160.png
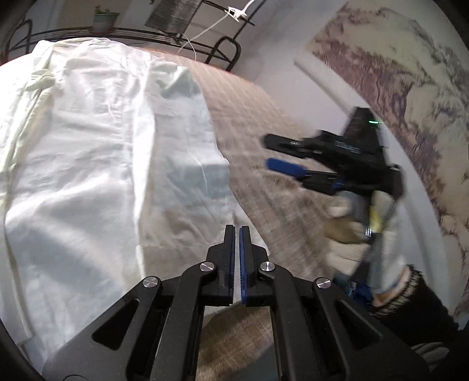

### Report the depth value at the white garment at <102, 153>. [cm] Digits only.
14.6

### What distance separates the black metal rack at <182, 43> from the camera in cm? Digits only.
78.5

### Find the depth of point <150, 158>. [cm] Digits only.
16.5

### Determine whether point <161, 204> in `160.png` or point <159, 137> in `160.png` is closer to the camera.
point <161, 204> in `160.png`

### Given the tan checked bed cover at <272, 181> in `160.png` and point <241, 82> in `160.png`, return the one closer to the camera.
tan checked bed cover at <272, 181> in `160.png`

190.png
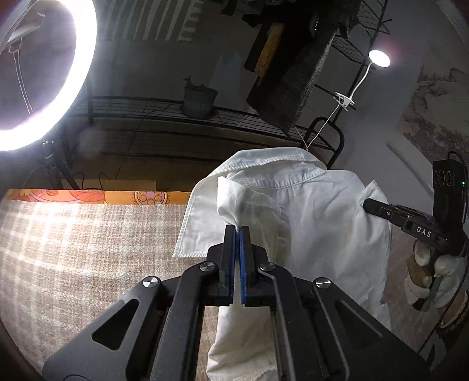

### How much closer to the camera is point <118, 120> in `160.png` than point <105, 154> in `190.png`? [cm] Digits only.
52.4

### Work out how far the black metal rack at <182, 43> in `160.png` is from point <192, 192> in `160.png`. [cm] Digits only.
107.2

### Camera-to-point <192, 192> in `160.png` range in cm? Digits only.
17.6

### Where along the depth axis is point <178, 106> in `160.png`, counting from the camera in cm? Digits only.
24.1

